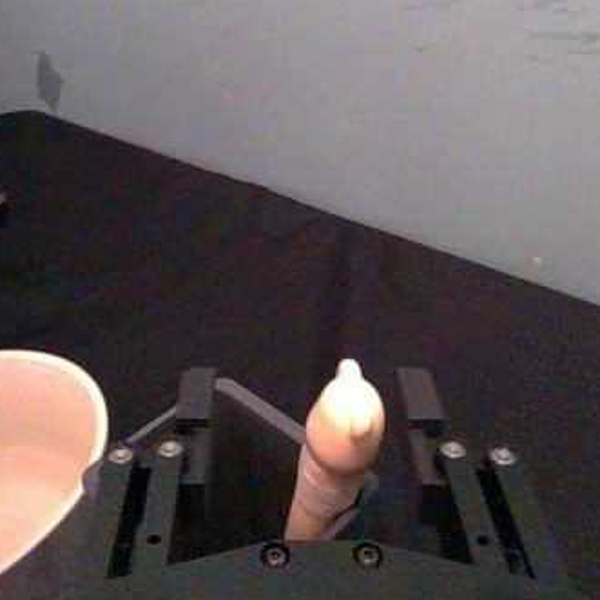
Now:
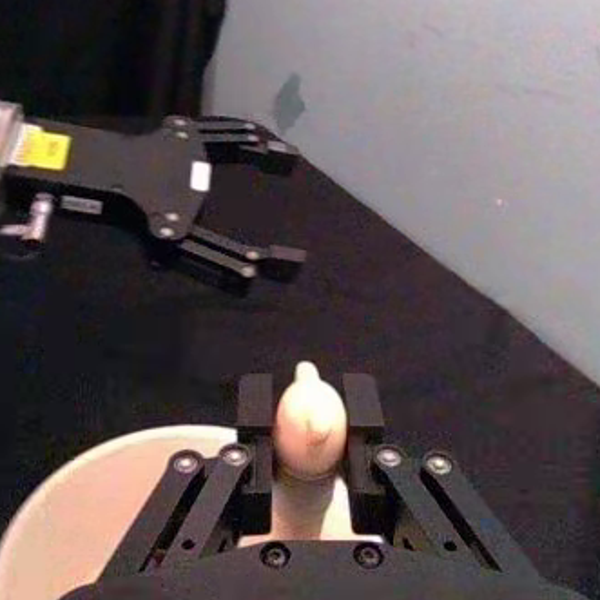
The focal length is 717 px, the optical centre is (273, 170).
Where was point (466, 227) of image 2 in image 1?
[215, 131]
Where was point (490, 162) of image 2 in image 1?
[210, 67]
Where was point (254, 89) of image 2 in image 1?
[18, 78]
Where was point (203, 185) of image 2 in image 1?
out of view
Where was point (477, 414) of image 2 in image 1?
[236, 277]
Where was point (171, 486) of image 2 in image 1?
on the gripper
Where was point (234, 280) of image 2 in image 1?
out of view
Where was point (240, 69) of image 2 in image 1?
out of view
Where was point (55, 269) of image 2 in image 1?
out of view
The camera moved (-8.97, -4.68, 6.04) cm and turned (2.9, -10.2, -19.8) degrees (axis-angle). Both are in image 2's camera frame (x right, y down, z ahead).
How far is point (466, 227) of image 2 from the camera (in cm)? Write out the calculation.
Match in image 1: (215, 131)
Lens distortion: small
Corrected for the turn = (215, 131) rotated by (-2.9, 10.2, 19.8) degrees = (351, 171)
Disparity in x = 351 - 466 = -115 px
Pixels from centre = 351 - 273 = 78 px
Depth = (focal length · move right - pixels from centre · move ahead) / disparity = (717 · (-8.97) - 78 · 6.04) / (-115) = (-6431.49 - 471.12) / (-115) = -6902.61 / (-115) = 60.0 cm
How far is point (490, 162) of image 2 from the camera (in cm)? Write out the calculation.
Match in image 1: (210, 67)
Lens distortion: small
Corrected for the turn = (210, 67) rotated by (-2.9, 10.2, 19.8) degrees = (368, 110)
Disparity in x = 368 - 490 = -122 px
Pixels from centre = 368 - 273 = 95 px
Depth = (focal length · move right - pixels from centre · move ahead) / disparity = (717 · (-8.97) - 95 · 6.04) / (-122) = (-6431.49 - 573.8) / (-122) = -7005.29 / (-122) = 57.4 cm
